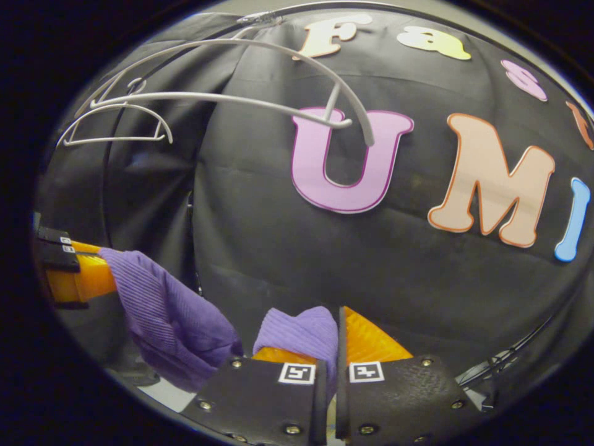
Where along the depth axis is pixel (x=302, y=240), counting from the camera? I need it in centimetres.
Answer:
51.8
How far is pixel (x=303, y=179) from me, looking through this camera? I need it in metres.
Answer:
0.494
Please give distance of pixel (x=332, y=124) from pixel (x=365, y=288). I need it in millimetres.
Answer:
455
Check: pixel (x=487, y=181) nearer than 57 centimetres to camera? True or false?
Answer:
True
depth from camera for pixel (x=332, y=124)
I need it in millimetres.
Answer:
177
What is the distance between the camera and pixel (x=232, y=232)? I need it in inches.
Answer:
23.9
